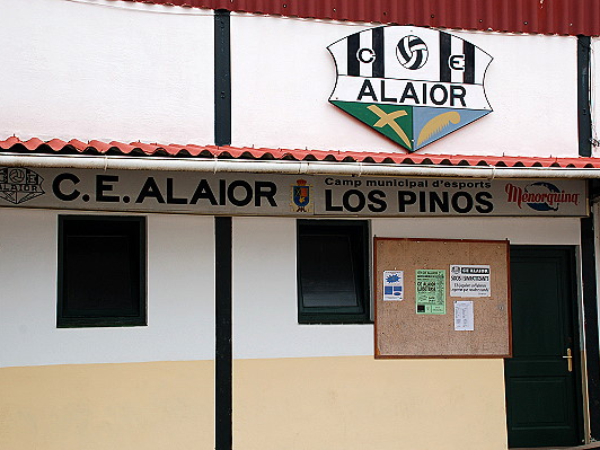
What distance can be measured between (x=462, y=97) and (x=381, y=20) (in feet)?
4.00

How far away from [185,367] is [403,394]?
2.28 meters

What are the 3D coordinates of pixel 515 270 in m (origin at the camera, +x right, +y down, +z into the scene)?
(2.44, 0.51, 9.56)

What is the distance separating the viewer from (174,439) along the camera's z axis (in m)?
8.17

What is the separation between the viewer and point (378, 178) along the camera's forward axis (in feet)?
29.2

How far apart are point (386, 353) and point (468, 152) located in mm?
2387

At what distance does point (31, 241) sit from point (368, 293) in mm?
3447

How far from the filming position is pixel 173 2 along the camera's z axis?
859 centimetres

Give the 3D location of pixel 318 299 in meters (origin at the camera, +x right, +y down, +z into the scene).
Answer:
(0.20, 0.78, 8.85)

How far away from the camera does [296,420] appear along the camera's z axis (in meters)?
8.49

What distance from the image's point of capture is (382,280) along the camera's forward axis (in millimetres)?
8940

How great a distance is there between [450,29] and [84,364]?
5.26 meters

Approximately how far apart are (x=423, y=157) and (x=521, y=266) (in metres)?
2.43

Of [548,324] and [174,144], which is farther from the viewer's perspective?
[548,324]

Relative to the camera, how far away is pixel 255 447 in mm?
8358

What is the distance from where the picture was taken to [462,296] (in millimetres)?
9161

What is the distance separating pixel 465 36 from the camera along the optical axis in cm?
937

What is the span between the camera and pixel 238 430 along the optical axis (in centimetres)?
833

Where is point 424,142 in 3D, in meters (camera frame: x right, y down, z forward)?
(1.34, -0.89, 9.09)
